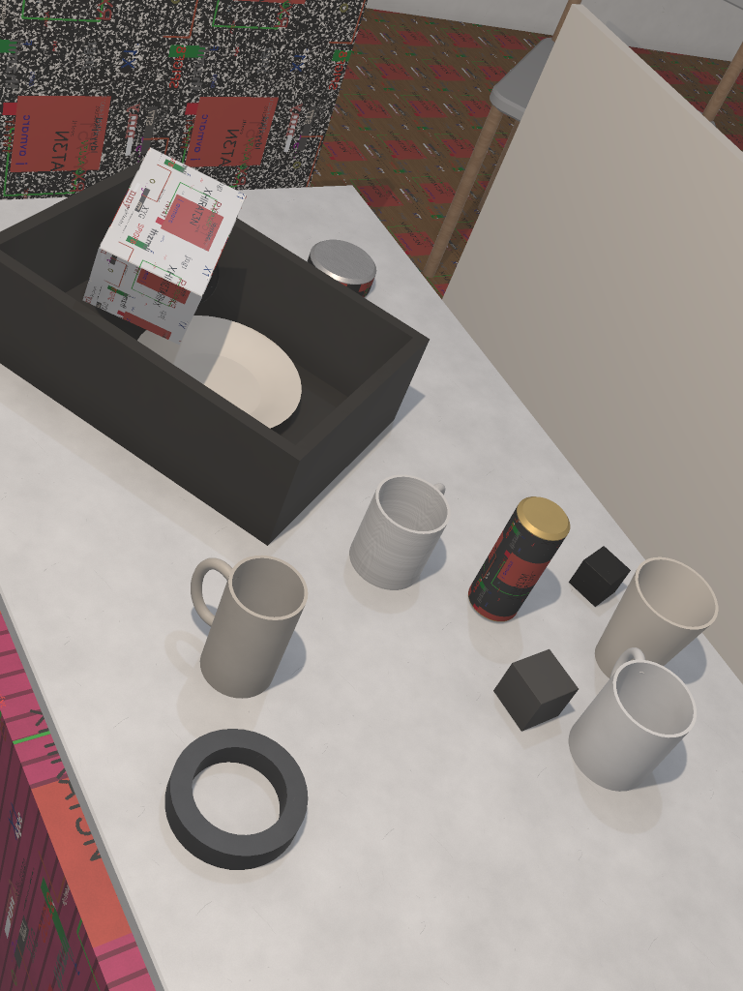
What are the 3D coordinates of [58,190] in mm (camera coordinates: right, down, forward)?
(-408, -398, 1530)

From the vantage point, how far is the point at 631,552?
1.29 m

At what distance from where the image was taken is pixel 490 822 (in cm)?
99.9

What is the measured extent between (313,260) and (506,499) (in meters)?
0.39

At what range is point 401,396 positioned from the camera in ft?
4.18

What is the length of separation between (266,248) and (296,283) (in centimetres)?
4.9

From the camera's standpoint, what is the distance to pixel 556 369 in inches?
68.67

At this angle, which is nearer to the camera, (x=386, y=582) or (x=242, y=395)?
(x=386, y=582)

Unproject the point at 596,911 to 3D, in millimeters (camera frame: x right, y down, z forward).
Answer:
(186, 344, 972)

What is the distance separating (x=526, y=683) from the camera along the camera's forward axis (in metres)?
1.05

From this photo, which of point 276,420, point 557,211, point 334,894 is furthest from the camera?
point 557,211

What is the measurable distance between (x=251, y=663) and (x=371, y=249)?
73.7cm

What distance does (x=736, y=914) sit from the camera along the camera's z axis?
1.01m

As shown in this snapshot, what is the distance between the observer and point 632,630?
1.10 m

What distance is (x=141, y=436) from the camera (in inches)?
44.88

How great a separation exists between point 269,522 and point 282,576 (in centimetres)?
14.0

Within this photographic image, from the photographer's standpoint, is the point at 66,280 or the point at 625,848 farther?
the point at 66,280
